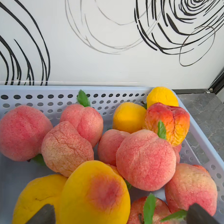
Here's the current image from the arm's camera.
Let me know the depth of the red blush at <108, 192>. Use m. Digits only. 0.146
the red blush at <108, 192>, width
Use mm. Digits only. 29
